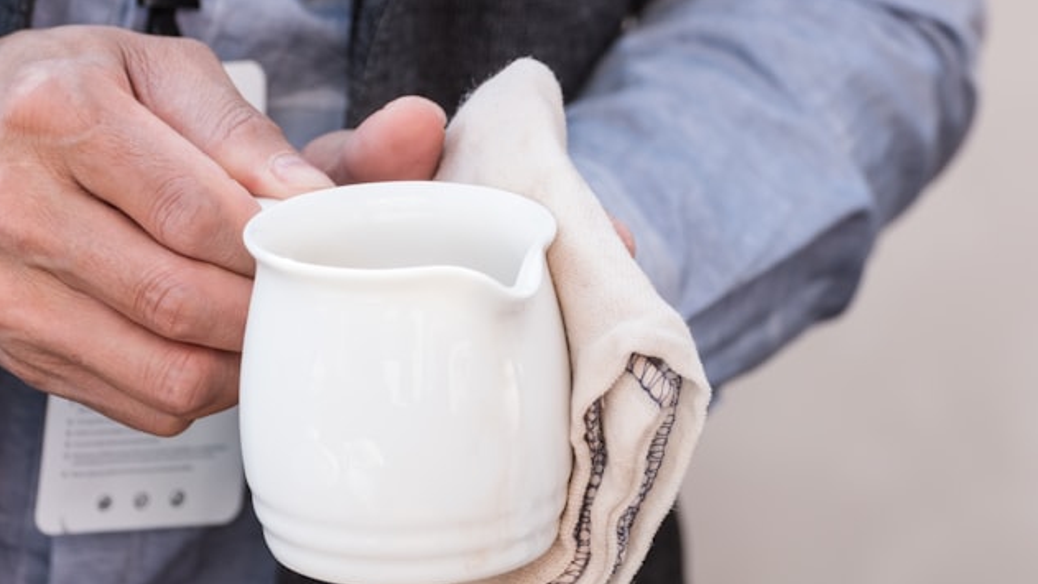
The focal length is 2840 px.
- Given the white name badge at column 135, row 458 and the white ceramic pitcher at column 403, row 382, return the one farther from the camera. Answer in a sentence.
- Looking at the white name badge at column 135, row 458 and the white ceramic pitcher at column 403, row 382, the one further back is the white name badge.
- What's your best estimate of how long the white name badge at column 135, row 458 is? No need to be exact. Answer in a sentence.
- In real life, the white name badge at column 135, row 458 is about 14 centimetres long.
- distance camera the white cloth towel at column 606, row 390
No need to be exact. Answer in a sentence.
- The estimated depth of the white cloth towel at column 606, row 390 from the camera is 64 centimetres.
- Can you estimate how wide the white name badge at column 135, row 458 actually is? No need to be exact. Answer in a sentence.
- The width across the white name badge at column 135, row 458 works out to 6 centimetres.
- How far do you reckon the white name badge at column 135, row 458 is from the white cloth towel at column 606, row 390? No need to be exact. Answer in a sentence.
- Between the white name badge at column 135, row 458 and the white cloth towel at column 606, row 390, the distance is 25 centimetres.
